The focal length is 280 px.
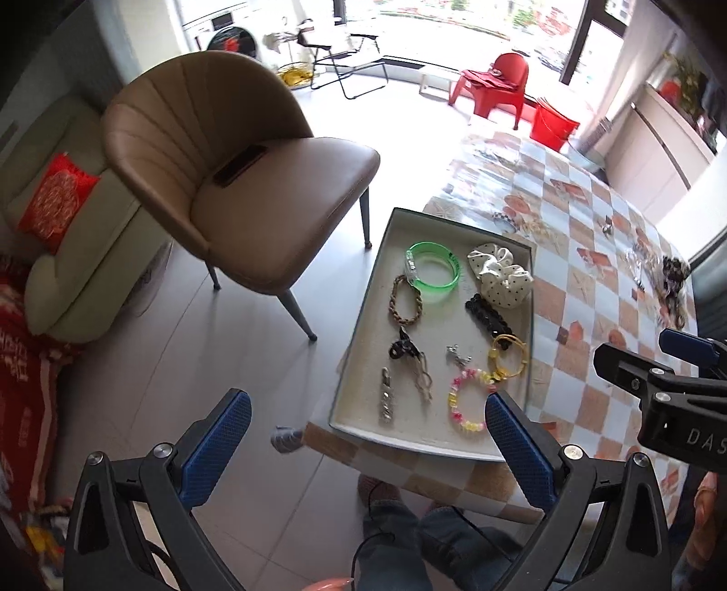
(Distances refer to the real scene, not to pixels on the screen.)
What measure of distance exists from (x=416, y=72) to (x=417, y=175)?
1.238 meters

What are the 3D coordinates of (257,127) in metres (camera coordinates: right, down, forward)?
(-0.314, -0.528, 0.639)

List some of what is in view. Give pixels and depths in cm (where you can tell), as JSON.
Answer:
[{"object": "white dotted scrunchie", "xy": [500, 273], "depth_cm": 32.6}, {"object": "red cushion", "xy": [55, 200]}, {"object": "pink-yellow bead bracelet", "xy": [468, 400]}, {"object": "green bangle", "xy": [434, 272]}, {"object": "brown chair", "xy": [227, 182], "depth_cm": 60.9}, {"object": "shallow grey tray", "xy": [364, 355], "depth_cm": 31.9}]

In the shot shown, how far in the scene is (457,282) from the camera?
1.171ft

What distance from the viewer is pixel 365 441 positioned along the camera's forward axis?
287 millimetres

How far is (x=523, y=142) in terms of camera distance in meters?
0.495

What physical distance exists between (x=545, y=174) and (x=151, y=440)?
148.1 centimetres

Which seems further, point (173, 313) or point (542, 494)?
point (173, 313)

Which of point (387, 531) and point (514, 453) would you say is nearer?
point (514, 453)

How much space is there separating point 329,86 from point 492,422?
2.361m

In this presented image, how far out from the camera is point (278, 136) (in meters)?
0.674

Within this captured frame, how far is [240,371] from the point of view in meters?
0.873

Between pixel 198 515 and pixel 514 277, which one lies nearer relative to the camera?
pixel 514 277

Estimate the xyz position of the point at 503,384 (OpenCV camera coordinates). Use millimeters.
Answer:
(167, 90, 306)

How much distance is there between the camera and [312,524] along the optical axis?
689 millimetres

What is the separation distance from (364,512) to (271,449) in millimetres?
356

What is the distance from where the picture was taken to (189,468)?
0.062 m

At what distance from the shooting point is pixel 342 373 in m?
0.283
